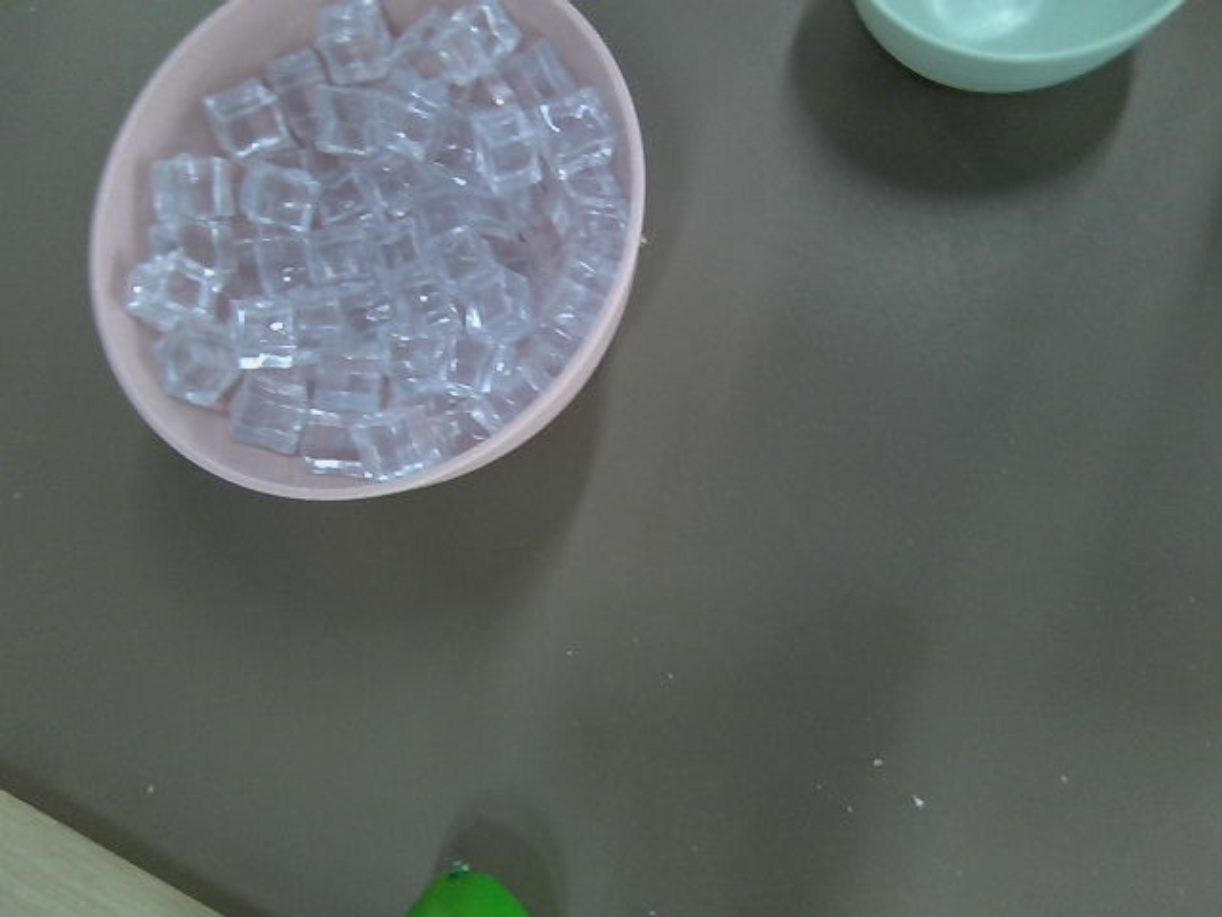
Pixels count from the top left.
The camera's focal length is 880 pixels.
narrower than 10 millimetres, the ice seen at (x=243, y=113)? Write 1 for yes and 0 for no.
0
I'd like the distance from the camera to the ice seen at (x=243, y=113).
Approximately 34.1 centimetres.
